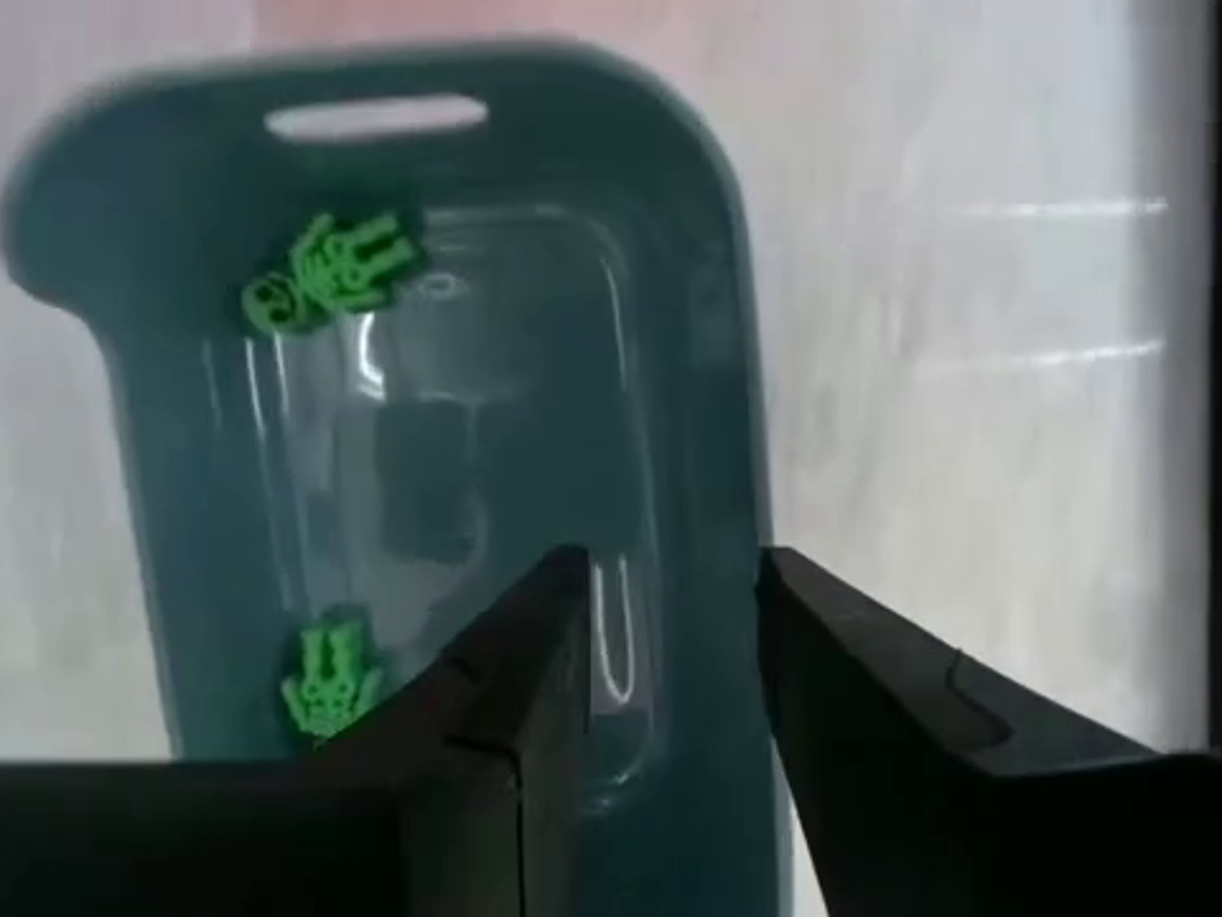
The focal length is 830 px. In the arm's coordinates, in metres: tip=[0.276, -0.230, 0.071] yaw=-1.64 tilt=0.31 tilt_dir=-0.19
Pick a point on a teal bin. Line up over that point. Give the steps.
Teal bin: at (372, 457)
Spot straight below the gripper: (653, 523)
Error right in the picture ≈ -0.059 m
Error up in the picture ≈ 0.015 m
Picture right, in the arm's axes = (cos(yaw), sin(yaw)) = (cos(-1.64), sin(-1.64)) = (-0.069, -0.998)
Picture up, in the arm's axes = (-sin(yaw), cos(yaw)) = (0.998, -0.069)
Move = error right · picture right + error up · picture up = -0.059 · (-0.069, -0.998) + 0.015 · (0.998, -0.069) = (0.019, 0.058) m
New position = tip + move = (0.276, -0.230) + (0.019, 0.058) = (0.295, -0.172) m
Distance to move = √(0.019² + 0.058²) = 0.061 m
Lined up already (within 0.02 m)? 0.061 ≥ 0.02, so no
